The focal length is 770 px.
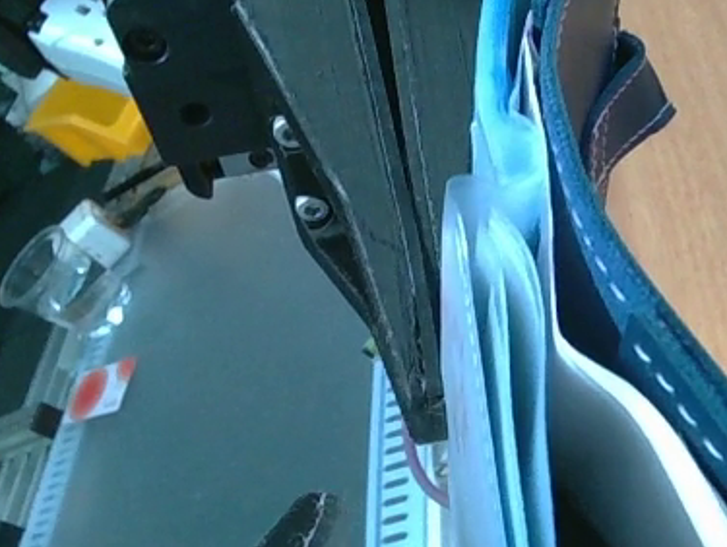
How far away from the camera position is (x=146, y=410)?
67.2cm

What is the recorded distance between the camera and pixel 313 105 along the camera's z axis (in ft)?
0.392

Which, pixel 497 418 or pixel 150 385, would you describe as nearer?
pixel 497 418

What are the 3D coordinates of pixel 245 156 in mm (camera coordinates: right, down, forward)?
(-26, -26, 171)

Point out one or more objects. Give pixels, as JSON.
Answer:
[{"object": "pockets", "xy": [495, 386]}, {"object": "navy cover", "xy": [724, 386]}, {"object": "white card-like sheet", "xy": [685, 540]}]

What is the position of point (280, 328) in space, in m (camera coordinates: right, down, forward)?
(-0.065, 0.044, 0.614)

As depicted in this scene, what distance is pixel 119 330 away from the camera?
77.8 cm

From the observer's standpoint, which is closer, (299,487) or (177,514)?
(299,487)

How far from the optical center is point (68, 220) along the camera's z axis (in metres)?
0.838

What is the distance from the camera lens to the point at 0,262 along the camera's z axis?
352.7 centimetres

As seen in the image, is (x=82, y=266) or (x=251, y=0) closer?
(x=251, y=0)

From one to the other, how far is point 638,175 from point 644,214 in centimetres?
3.3

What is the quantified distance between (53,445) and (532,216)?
2.440ft

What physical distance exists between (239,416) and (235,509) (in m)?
0.075

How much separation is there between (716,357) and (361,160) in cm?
32.2

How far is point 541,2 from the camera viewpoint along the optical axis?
0.098 m

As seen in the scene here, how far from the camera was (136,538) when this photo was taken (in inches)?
23.10

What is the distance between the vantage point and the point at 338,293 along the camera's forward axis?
1.942ft
